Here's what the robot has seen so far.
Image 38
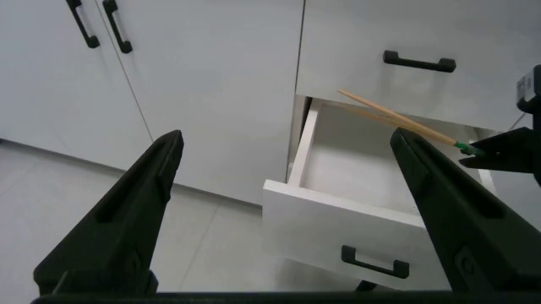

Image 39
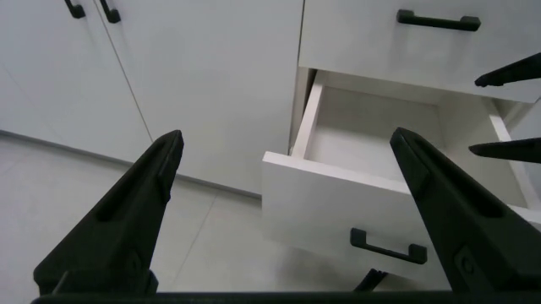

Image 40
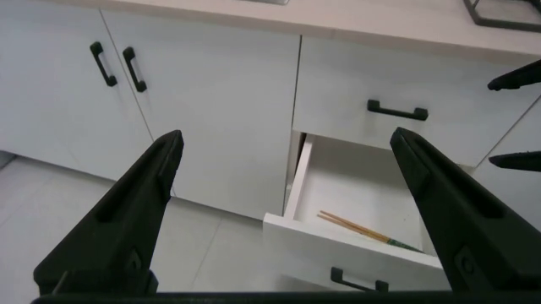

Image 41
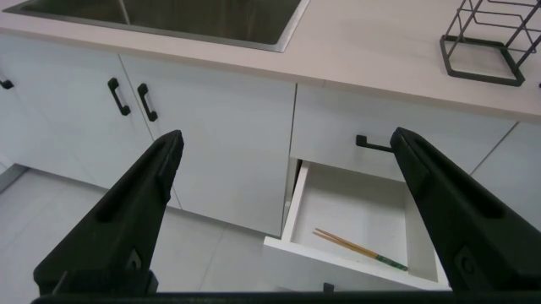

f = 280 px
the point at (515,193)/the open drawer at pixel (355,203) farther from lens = the open drawer at pixel (355,203)
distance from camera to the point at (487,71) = 50.7 centimeters
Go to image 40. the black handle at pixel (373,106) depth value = 49.4 centimeters
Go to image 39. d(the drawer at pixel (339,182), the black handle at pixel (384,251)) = 13.0 centimeters
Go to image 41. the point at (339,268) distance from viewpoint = 51.9 centimeters
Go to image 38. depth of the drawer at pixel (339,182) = 61.1 centimeters
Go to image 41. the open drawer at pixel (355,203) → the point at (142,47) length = 65.1 centimeters
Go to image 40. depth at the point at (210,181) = 81.3 centimeters
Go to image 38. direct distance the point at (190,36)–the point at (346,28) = 27.6 centimeters
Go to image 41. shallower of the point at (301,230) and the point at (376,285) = the point at (376,285)
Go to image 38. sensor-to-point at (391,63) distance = 42.7 centimeters
